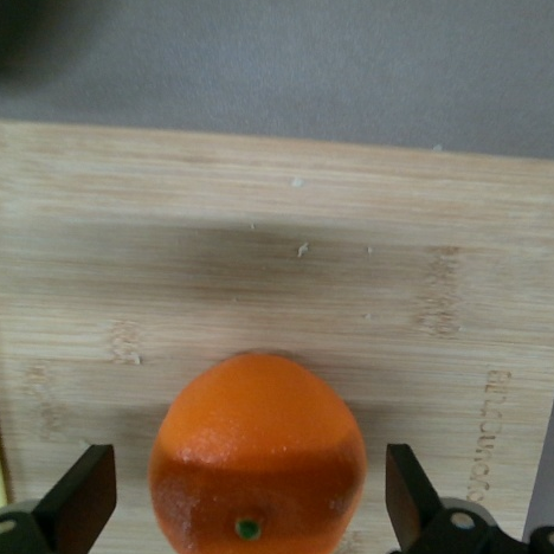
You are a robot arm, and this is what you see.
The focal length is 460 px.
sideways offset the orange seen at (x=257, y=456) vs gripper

0.3 cm to the right

